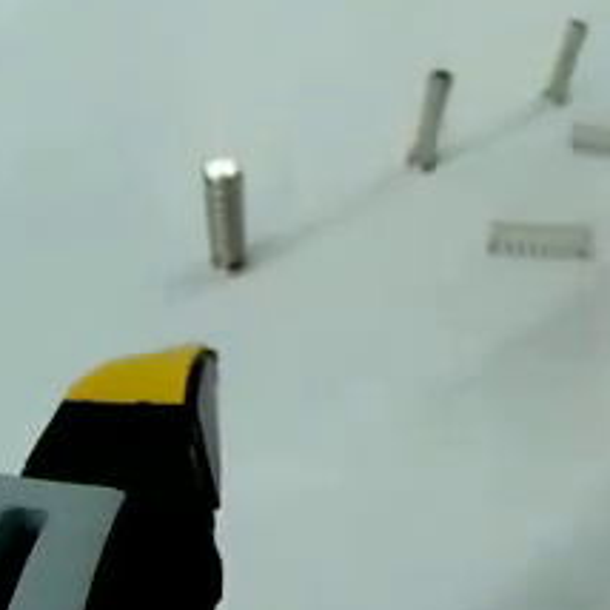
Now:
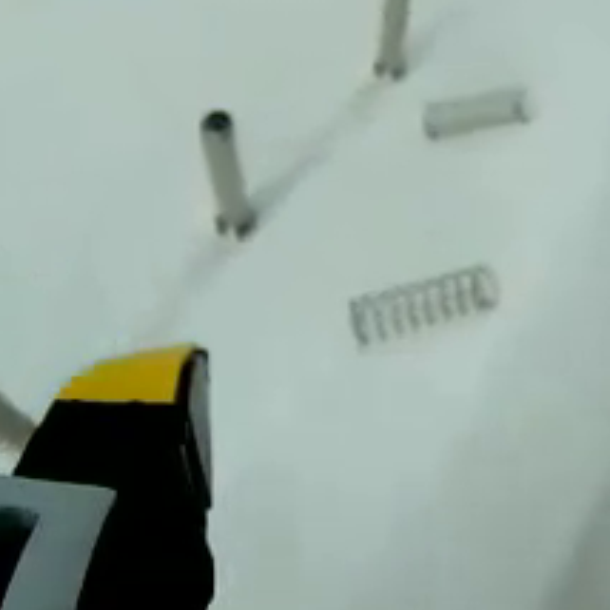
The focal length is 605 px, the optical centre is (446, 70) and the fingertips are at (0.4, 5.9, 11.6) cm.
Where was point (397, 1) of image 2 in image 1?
[572, 46]
